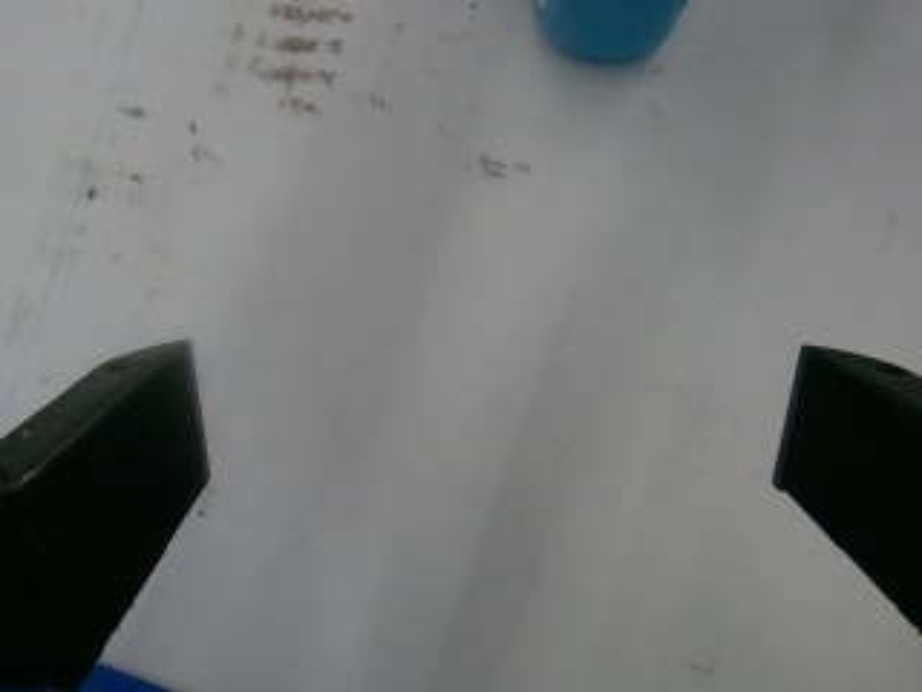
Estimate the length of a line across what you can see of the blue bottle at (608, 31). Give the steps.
Physical span ≈ 3.7 cm
Opposite edges: (545, 31), (669, 31)
Apparent span = 669 − 545 = 124 px
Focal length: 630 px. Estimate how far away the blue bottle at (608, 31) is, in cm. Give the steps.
Depth = focal length × physical span / apparent span = 630 × 3.7 / 124 = 18.8 cm
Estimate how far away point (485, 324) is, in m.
0.20
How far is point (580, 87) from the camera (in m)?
0.20
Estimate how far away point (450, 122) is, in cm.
20.5
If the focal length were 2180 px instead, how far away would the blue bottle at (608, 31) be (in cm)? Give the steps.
Depth = focal length × physical span / apparent span = 2180 × 3.7 / 124 = 65.0 cm
